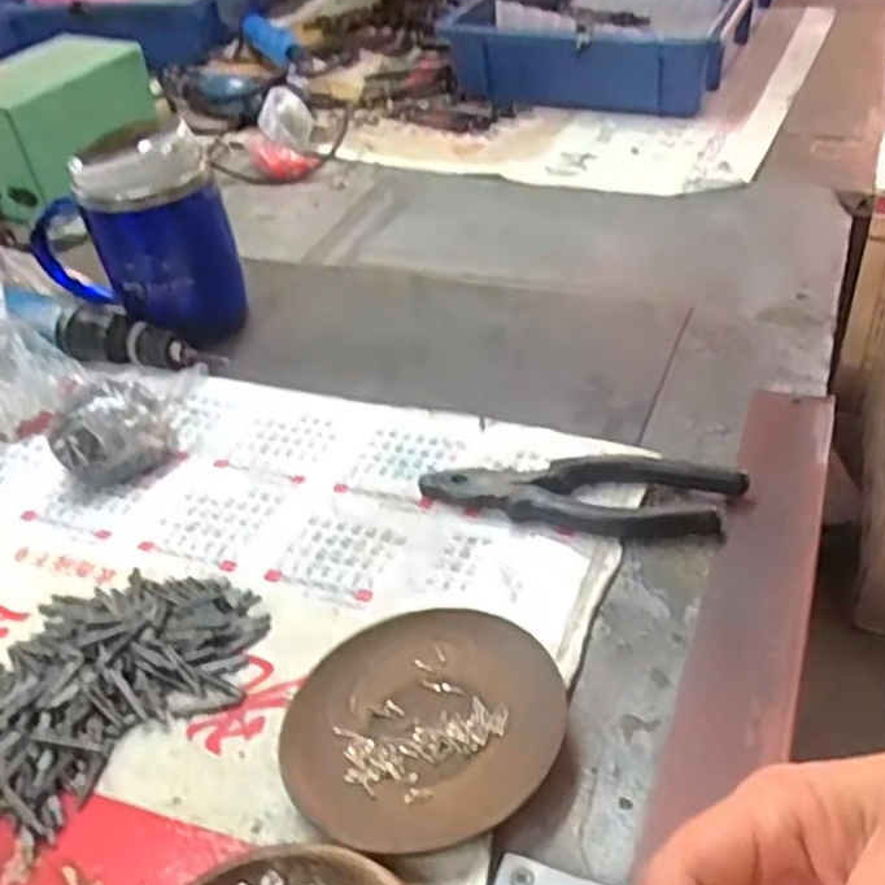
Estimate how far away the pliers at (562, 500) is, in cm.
46.7
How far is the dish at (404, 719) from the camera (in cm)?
37.5
